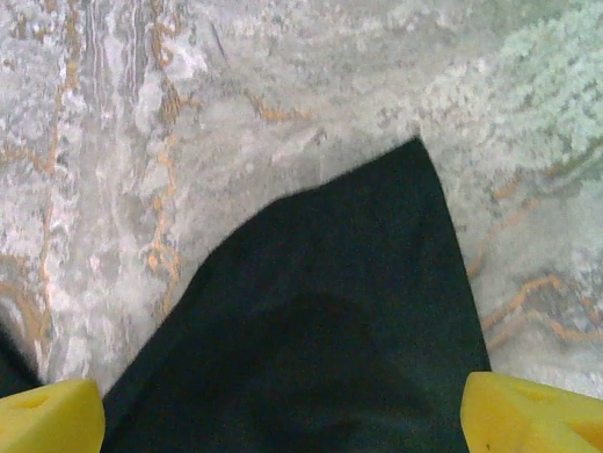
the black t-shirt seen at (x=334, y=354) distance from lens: 12.8 cm
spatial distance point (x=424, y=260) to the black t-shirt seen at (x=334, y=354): 3.6 cm
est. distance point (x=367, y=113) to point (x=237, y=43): 4.1 cm
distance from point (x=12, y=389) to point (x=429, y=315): 13.2 cm
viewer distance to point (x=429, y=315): 12.5 cm
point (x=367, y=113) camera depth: 12.4 cm
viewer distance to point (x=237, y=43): 12.6 cm
